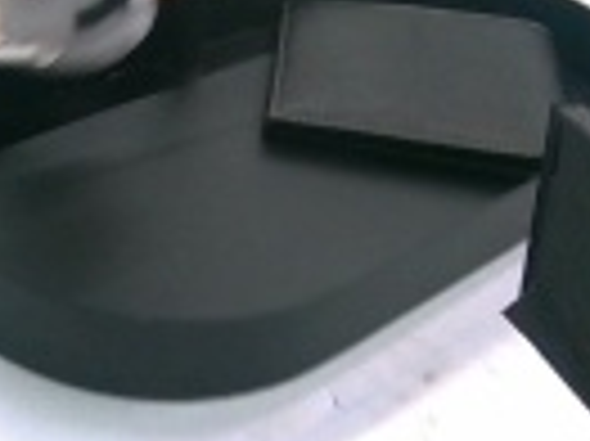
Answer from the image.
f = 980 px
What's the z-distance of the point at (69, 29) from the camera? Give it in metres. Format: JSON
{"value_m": 0.295}
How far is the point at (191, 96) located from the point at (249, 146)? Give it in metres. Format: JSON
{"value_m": 0.037}
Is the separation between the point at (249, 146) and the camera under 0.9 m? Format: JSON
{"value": true}
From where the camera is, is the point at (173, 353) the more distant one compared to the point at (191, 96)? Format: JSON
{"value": false}
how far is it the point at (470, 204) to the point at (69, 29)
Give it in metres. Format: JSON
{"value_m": 0.150}
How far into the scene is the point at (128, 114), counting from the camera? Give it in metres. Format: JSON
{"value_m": 0.363}
